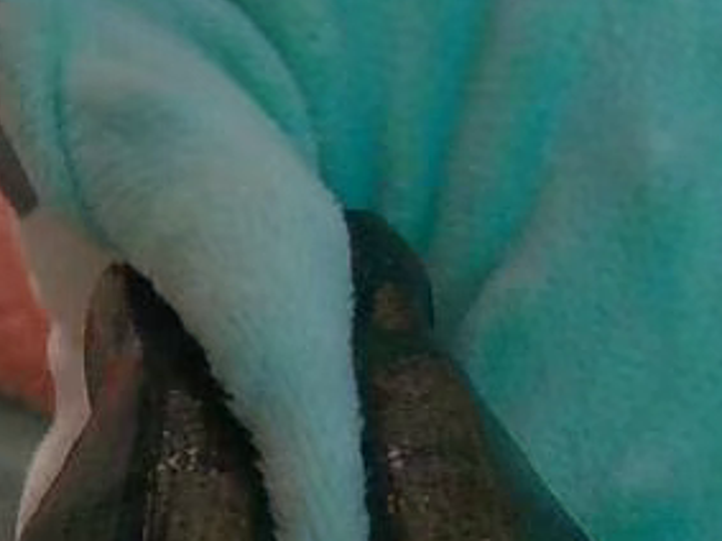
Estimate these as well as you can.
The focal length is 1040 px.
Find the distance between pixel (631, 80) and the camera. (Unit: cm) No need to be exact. About 11 cm
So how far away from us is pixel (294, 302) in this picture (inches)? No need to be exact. About 3 in
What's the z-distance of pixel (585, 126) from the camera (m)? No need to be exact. About 0.11 m
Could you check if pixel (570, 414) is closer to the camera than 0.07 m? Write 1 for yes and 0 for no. 0
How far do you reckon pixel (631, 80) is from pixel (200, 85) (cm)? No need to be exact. About 5 cm
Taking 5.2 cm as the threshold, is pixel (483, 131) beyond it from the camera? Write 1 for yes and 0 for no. 1
